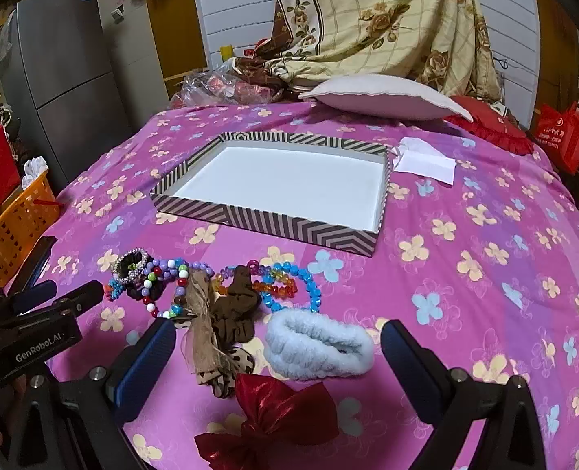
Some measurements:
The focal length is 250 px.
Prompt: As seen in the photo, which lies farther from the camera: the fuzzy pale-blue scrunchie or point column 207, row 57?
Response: It's point column 207, row 57.

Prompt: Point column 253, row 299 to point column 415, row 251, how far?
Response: About 19.3 centimeters, straight-line.

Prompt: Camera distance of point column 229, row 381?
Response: Depth: 16.2 centimeters.

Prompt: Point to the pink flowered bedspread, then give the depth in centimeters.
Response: column 470, row 223, 29.4 centimeters

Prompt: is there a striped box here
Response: yes

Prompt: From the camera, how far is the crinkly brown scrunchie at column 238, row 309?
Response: Approximately 19.0 centimeters.

